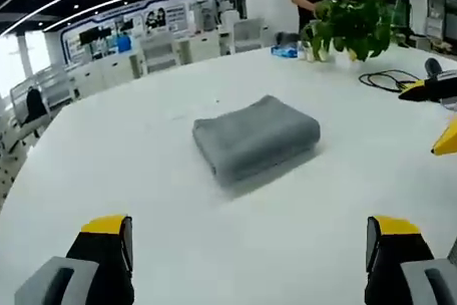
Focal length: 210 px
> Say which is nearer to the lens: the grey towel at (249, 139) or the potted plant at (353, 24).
the grey towel
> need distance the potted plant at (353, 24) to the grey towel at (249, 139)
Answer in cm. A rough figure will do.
59 cm
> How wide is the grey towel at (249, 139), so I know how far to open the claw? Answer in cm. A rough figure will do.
19 cm
